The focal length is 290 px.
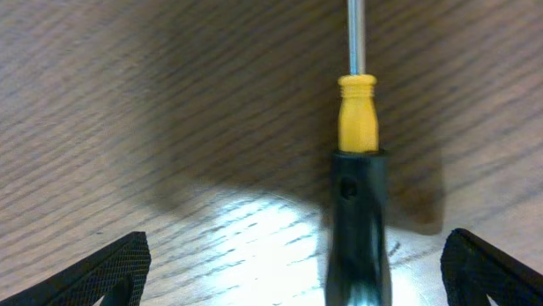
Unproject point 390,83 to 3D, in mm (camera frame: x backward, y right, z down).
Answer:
(-97, 40, -24)

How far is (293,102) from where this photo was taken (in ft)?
0.333

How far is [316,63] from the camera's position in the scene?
0.098 m

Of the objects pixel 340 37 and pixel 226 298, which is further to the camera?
pixel 226 298

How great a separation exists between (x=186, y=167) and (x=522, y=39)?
0.121 m

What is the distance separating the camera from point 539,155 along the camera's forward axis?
9.6cm

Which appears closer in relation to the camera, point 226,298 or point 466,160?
point 466,160

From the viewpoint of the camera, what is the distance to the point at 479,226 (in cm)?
10.4

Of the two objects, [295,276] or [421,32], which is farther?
[295,276]

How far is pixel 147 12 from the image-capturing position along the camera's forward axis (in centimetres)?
10.0

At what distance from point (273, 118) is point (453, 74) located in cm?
6.2

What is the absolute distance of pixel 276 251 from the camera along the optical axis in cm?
11.5

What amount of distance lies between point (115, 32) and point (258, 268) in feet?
0.348

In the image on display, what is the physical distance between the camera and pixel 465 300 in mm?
81

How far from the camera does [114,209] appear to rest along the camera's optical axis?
0.390 feet

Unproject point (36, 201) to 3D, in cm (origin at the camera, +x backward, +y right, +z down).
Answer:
(-12.2, -10.2, 2.1)

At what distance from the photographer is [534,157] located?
96 mm

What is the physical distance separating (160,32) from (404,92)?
88 mm

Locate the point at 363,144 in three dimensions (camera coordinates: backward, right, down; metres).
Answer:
(-0.089, 0.029, -0.003)

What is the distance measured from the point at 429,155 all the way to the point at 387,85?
0.095 feet

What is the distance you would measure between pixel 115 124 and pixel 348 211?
0.092 metres
